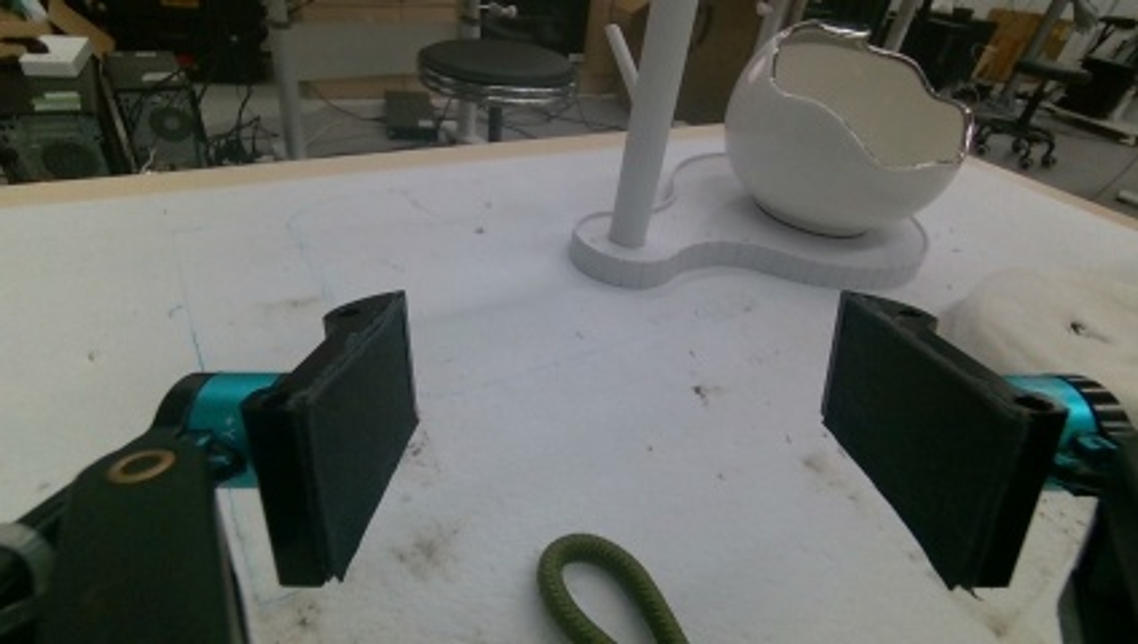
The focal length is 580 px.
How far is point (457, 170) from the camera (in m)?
0.390
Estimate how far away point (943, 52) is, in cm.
342.1
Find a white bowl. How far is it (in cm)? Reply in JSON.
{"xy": [846, 140], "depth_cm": 29.3}
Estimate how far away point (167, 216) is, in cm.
29.7
